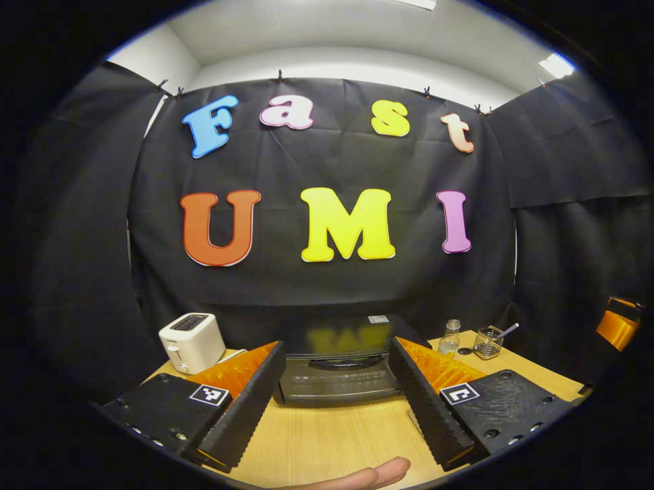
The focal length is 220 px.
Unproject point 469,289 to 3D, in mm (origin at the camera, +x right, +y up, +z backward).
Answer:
(596, -210, -753)

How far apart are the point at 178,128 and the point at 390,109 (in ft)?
3.06

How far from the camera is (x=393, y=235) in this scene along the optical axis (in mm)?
734

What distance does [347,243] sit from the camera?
28.12 inches

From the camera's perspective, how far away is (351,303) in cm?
69.6

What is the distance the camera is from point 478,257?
29.71 inches

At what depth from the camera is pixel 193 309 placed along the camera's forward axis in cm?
64.3

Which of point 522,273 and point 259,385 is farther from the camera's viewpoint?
point 522,273

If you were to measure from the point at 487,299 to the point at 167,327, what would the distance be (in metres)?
1.21

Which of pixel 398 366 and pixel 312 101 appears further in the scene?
pixel 312 101

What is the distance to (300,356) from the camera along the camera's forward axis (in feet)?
1.08

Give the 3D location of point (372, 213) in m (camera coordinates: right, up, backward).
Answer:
(0.159, 0.126, -0.736)

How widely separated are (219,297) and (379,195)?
689 mm

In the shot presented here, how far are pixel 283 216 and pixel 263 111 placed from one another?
0.53 m

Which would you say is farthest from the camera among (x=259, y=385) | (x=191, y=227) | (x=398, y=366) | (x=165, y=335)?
(x=191, y=227)

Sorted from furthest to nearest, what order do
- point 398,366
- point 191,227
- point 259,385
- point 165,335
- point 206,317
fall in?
point 191,227 → point 206,317 → point 165,335 → point 398,366 → point 259,385

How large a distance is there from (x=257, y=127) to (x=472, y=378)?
0.93m

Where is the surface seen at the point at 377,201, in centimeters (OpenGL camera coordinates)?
(17.6, 17.5, -74.2)

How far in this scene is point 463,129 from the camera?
0.78 metres

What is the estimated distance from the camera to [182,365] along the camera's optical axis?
0.39 meters

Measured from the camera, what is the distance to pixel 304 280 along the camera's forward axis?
0.69m

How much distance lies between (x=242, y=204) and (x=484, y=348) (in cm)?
92.9

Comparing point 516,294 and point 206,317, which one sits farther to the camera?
point 516,294
